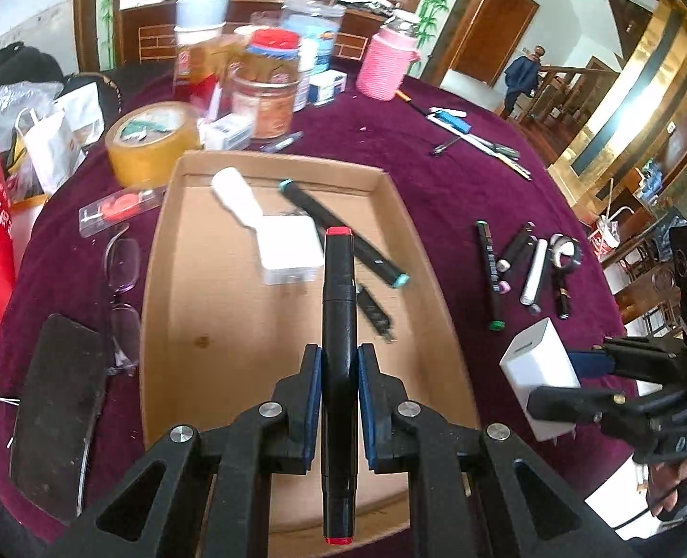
Q1. Which object has the greater depth, the cardboard tray at (171, 325) or the red-capped marker at (337, 325)?
(a) the cardboard tray (b) the red-capped marker
A1. a

Q2. Determine the additional camera distance of point (588, 244) over point (327, 246).
(a) 54.9 cm (b) 32.7 cm (c) 154.7 cm (d) 92.2 cm
A2. b

Q3. Give the depth of point (308, 356) relative to the camera.
(a) 10.9 cm (b) 5.2 cm
A3. a

Q4. What's the camera depth reading for point (455, 329)?
(a) 26.2 cm (b) 98.4 cm (c) 50.8 cm
A4. a

Q5. Which is the more distant of point (273, 51) and point (501, 137)?
(a) point (501, 137) (b) point (273, 51)
A5. a

Q6. Give the 3D distance separating the cardboard tray at (171, 325) and the red-capped marker at (337, 325).
(a) 13.3 cm (b) 7.1 cm
A6. a

